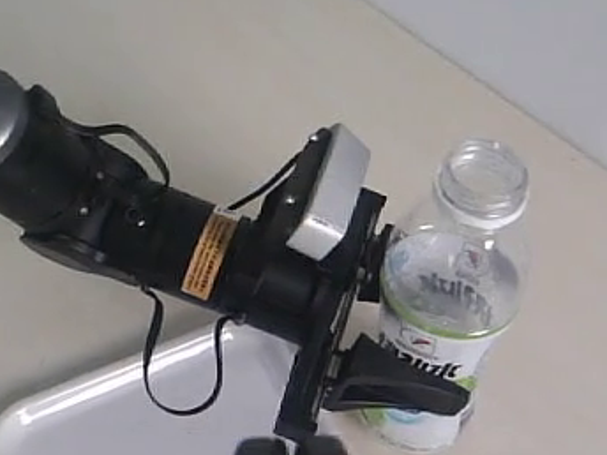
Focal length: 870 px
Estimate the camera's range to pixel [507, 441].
Depth: 55.9 cm.

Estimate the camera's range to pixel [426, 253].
Depth: 41.6 cm.

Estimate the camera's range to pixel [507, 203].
Depth: 38.7 cm.

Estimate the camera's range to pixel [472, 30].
Depth: 76.9 cm.

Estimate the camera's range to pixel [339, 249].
Depth: 45.7 cm.

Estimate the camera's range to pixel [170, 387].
Depth: 56.9 cm.

